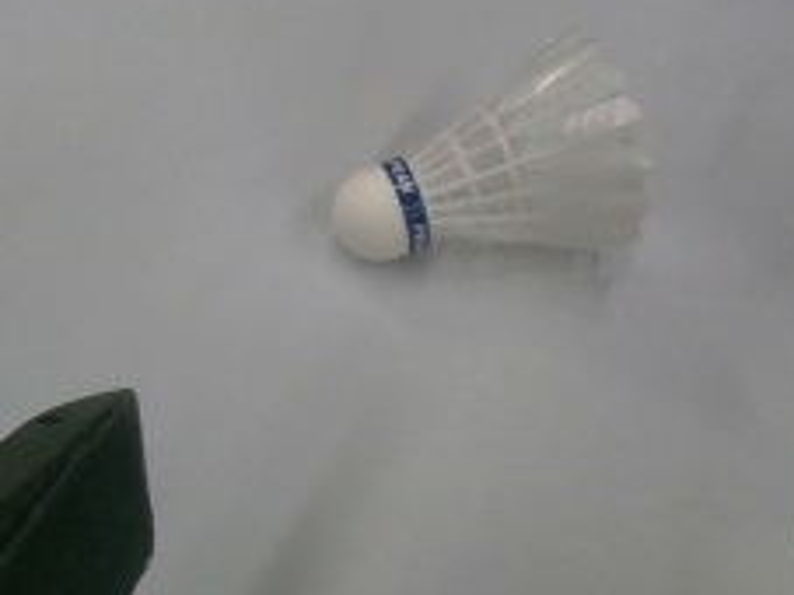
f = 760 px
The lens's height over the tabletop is 0.17 metres.
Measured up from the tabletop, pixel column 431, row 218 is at 0.02 metres.
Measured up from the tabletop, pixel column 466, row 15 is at 0.00 metres.
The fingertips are 0.07 metres off the tabletop.
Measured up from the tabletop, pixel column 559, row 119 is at 0.04 metres.
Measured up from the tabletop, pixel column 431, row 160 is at 0.03 metres.
